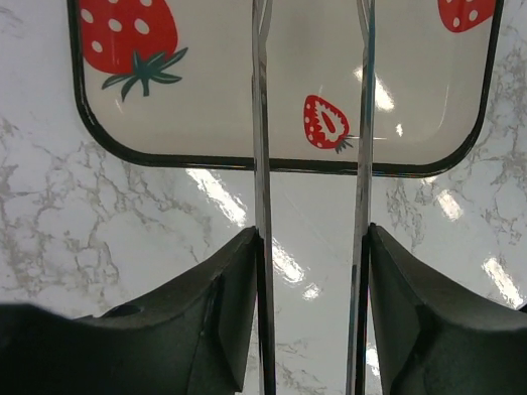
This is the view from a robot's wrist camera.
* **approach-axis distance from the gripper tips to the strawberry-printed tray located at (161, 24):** 0.157 m.
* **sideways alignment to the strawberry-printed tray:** 0.096 m left.
